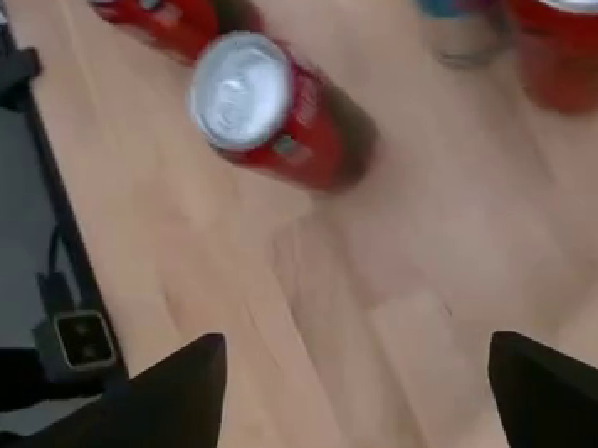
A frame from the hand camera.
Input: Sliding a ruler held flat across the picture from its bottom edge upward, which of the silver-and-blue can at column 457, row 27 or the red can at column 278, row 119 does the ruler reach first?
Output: the red can
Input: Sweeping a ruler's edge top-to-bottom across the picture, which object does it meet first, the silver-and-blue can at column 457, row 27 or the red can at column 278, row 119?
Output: the silver-and-blue can
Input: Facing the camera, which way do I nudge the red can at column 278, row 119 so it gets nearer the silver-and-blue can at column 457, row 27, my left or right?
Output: left
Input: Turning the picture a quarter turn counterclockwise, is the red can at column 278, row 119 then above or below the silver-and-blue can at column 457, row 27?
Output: below
